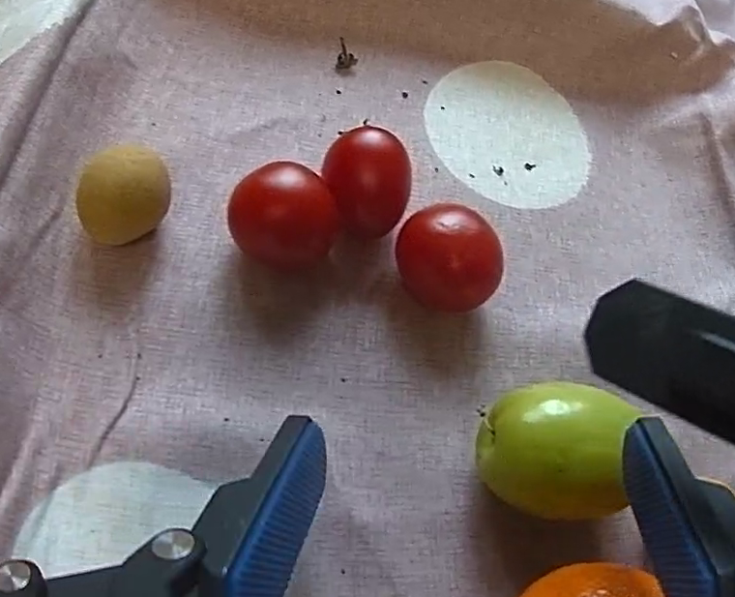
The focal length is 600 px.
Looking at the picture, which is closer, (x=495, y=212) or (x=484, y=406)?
(x=484, y=406)

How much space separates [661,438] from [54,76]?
0.176m

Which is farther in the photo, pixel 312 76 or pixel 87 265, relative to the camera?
pixel 312 76

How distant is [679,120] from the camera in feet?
0.702

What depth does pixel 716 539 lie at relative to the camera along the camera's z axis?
7.2cm

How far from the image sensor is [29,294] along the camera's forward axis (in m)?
0.132

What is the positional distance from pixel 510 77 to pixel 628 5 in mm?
66

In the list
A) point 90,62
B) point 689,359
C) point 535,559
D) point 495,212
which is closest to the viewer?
point 689,359

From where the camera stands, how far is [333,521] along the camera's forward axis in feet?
0.438

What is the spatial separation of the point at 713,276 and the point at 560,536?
11.2 centimetres

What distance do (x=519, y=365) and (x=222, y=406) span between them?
0.082 meters

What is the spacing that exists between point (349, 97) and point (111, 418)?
0.129 meters

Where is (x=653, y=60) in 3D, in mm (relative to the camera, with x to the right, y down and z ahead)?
(122, -105, 222)

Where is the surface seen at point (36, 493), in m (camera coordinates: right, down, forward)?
(-0.079, 0.044, 0.117)

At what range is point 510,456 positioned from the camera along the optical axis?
0.413 feet

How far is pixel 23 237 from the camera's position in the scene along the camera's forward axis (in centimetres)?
13.2

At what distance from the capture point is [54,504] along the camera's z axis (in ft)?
0.390

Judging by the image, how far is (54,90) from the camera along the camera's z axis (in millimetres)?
145

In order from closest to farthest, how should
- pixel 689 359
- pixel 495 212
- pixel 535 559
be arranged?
pixel 689 359, pixel 535 559, pixel 495 212

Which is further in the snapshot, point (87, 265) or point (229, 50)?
point (229, 50)

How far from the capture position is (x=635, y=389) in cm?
9.1

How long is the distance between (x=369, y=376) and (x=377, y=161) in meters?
0.057

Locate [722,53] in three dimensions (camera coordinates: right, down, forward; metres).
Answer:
(0.161, -0.116, 0.223)
